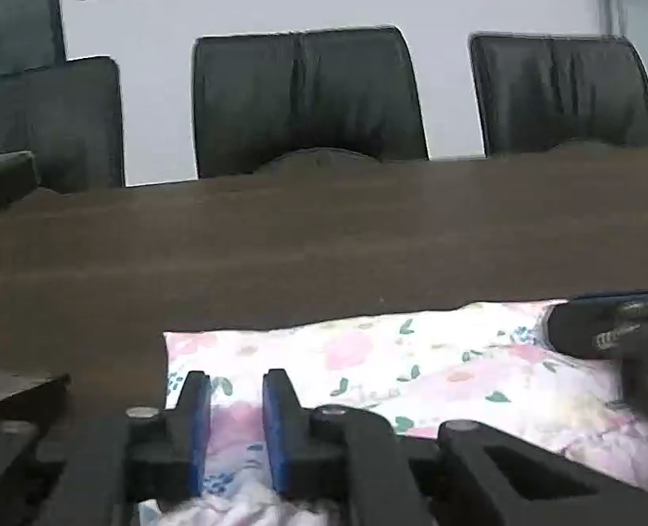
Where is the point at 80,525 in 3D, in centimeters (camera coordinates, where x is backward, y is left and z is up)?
(-6.5, 2.9, -3.3)

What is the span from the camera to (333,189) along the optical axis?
706mm

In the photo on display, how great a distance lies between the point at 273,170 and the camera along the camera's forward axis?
3.950 feet

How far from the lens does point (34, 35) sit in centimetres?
249.3

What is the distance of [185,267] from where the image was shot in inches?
19.11

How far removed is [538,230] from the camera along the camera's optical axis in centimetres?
53.3

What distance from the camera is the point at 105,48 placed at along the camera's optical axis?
2.553 meters

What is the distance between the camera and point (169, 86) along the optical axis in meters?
2.652

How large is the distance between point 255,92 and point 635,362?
112.6 centimetres

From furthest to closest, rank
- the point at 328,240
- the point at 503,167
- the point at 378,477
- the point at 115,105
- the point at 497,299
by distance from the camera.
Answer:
the point at 115,105
the point at 503,167
the point at 328,240
the point at 497,299
the point at 378,477

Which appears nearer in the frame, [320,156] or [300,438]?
[300,438]

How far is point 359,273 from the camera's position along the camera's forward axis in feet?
1.511

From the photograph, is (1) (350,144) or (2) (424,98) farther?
(2) (424,98)

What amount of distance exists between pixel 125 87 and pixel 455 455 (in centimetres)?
283.9

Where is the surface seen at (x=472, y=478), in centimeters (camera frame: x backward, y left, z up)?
(-8.3, -2.3, -3.2)

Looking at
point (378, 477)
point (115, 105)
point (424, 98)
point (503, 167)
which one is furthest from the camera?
point (424, 98)

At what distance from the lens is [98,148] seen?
3.825 feet

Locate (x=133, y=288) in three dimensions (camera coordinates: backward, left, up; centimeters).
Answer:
(-44.9, 14.7, -2.1)

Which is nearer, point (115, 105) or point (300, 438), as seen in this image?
point (300, 438)

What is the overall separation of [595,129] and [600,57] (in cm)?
20.0

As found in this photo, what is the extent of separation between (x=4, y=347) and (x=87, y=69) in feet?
3.272

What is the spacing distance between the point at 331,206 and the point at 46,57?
98.13 inches

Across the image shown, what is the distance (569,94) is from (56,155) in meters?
1.191
